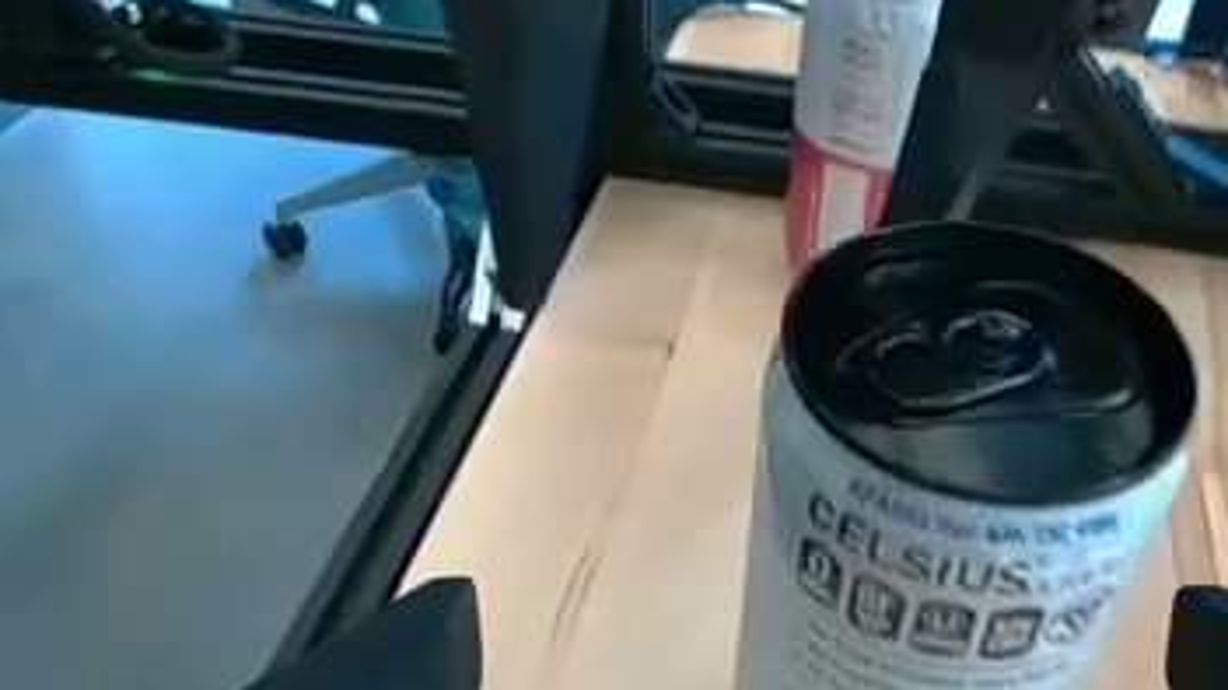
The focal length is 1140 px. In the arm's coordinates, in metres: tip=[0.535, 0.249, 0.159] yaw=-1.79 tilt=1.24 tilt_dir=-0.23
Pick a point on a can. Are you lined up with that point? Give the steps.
Can: at (953, 625)
Spot straight below the gripper: below the image
Gap right in the image ≈ 0.017 m
Gap up in the image ≈ 0.021 m
Image right, in the arm's axes = (cos(yaw), sin(yaw)) = (cos(-1.79), sin(-1.79)) = (-0.217, -0.976)
Image up, in the arm's axes = (-sin(yaw), cos(yaw)) = (0.976, -0.217)
Move = gap right × image right + gap up × image up = 0.017 × (-0.217, -0.976) + 0.021 × (0.976, -0.217) = (0.017, -0.021) m
New position = tip + move = (0.535, 0.249) + (0.017, -0.021) = (0.552, 0.228) m
Length of the move = √(0.017² + (-0.021)²) = 0.027 m
Lined up (within 0.02 m)? 0.027 ≥ 0.02, so no
